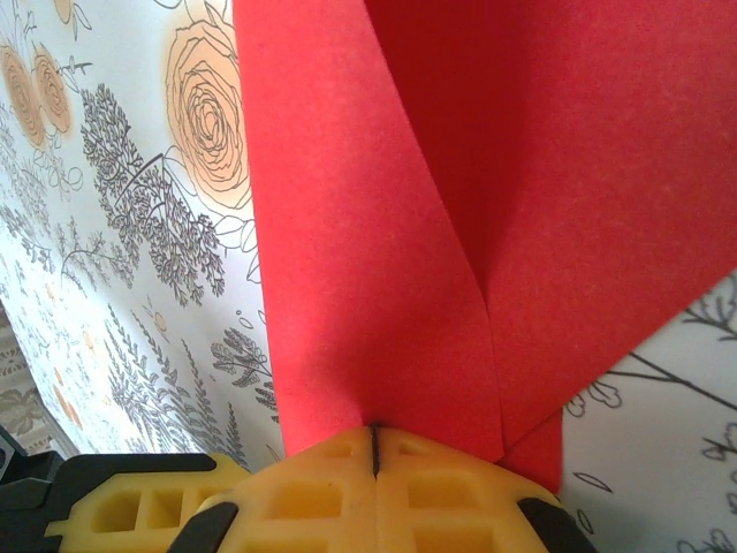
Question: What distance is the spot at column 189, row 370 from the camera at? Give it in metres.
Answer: roughly 0.158 metres

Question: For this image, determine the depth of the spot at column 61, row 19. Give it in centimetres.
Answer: roughly 13.3 centimetres

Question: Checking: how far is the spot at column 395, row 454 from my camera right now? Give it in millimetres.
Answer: roughly 76 millimetres

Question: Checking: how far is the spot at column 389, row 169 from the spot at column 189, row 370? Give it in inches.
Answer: roughly 4.8 inches

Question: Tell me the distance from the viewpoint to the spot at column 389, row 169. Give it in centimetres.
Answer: roughly 6.8 centimetres

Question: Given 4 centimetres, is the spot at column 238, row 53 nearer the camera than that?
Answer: no

